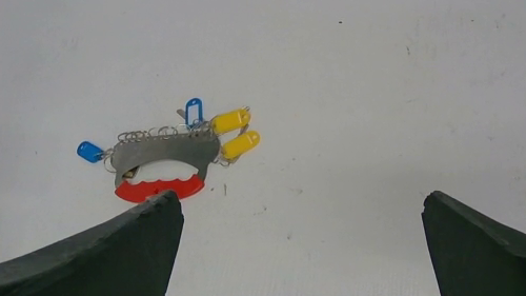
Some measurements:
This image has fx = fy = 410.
Work out how far the red grip at pixel (135,194) is from the camera's viewpoint. Reply in plain English. Answer: In camera coordinates, the red grip at pixel (135,194) has a depth of 493 millimeters.
The red grip at pixel (135,194): left or right of the hand? Reply in plain English. Answer: Aligning the TCP with the red grip at pixel (135,194) requires a shift to the left.
